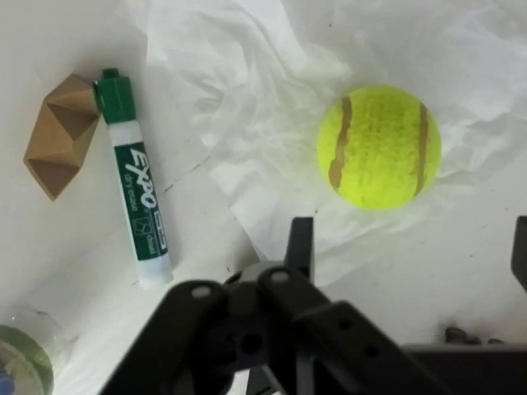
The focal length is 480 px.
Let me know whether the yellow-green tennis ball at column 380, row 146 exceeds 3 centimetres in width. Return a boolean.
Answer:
true
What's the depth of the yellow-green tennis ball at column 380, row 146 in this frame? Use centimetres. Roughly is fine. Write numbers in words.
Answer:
twenty-one centimetres
